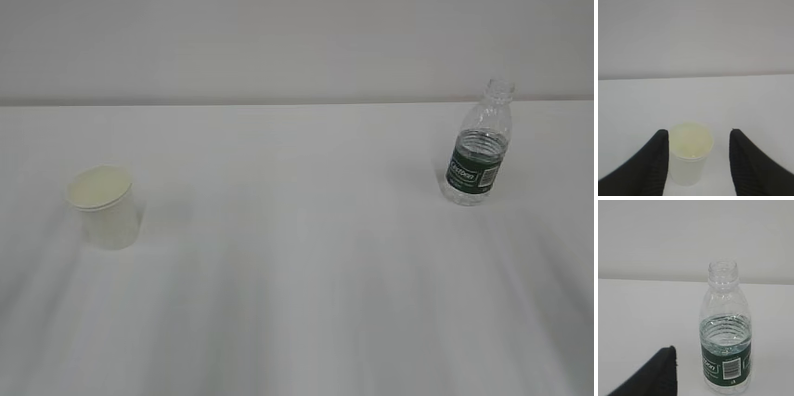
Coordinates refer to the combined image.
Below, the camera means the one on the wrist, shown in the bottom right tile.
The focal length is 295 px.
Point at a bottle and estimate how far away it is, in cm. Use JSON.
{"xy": [726, 342], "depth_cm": 32.4}
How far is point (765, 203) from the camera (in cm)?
51.4
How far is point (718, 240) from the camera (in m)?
0.56
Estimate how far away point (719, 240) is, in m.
0.56
